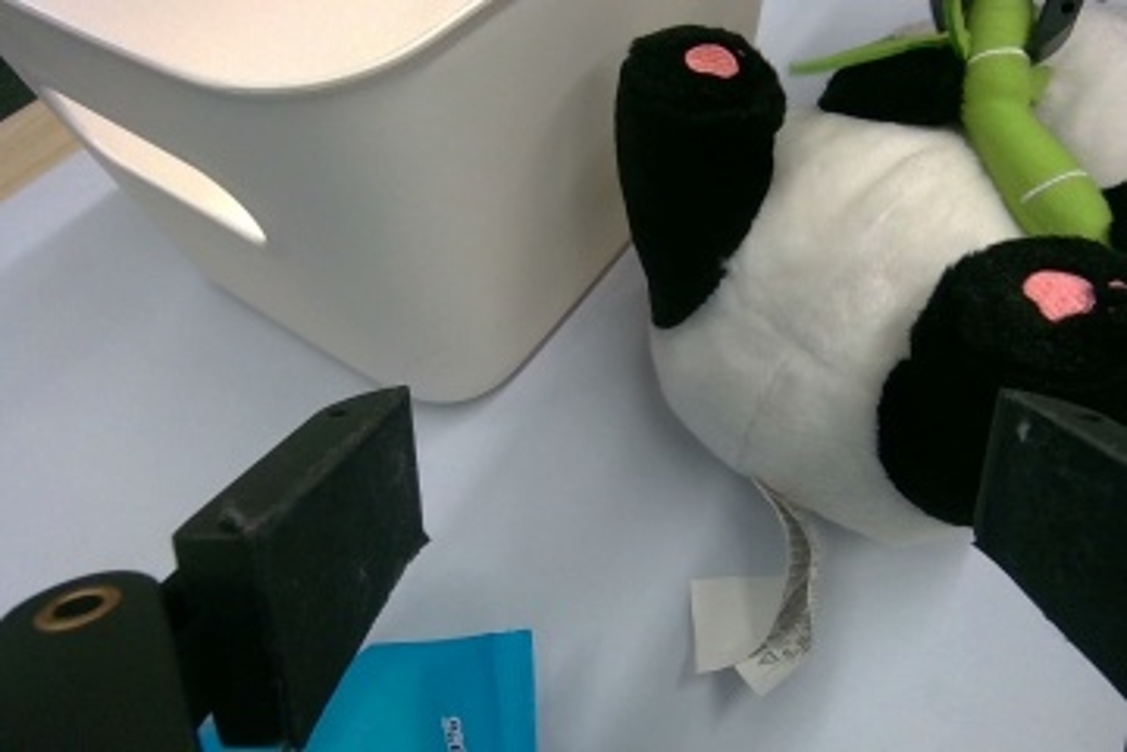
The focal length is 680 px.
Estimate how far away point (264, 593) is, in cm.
6.3
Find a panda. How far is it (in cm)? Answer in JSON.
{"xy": [862, 302], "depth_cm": 16.9}
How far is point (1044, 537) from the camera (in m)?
0.085
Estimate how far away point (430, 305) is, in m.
0.195
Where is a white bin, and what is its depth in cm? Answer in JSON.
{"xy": [355, 148], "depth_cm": 14.3}
